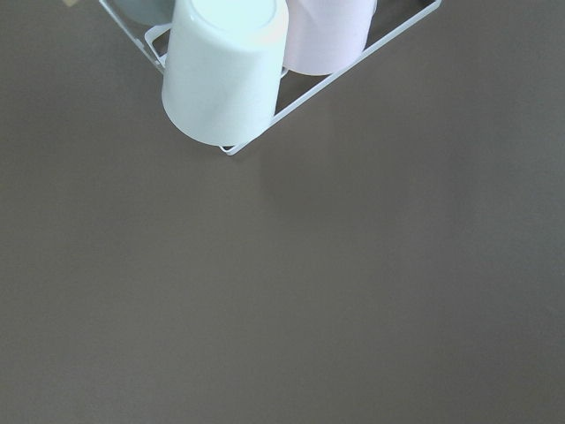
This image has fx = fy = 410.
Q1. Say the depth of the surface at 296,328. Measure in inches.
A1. Looks like 12.0 in.

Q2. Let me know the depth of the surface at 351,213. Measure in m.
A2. Depth: 0.308 m.

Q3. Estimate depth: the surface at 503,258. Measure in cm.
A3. It's about 30.4 cm away.

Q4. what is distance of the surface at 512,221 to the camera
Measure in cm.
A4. Somewhere near 30.5 cm.

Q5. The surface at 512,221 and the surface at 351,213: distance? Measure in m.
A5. 0.119 m

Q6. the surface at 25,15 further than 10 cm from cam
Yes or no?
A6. yes

